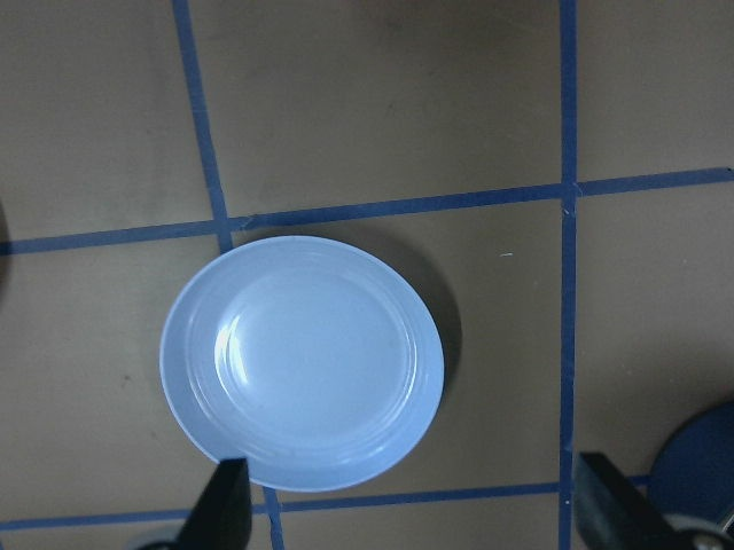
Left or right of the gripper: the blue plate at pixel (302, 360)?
Left

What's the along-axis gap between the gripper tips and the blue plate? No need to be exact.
9 inches

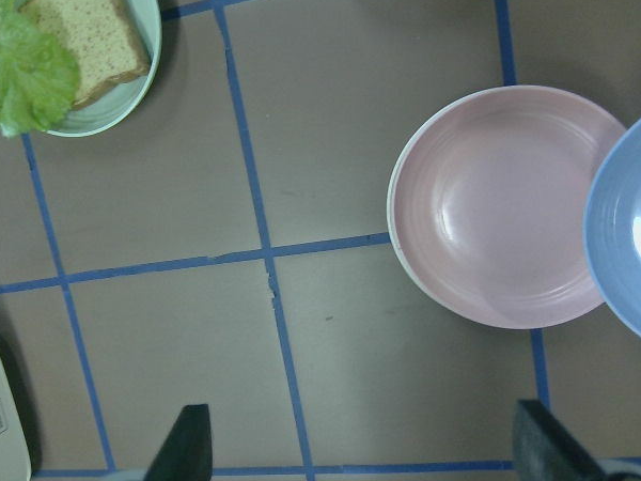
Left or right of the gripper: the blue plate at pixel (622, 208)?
Right

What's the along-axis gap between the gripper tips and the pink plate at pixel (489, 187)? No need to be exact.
11 inches

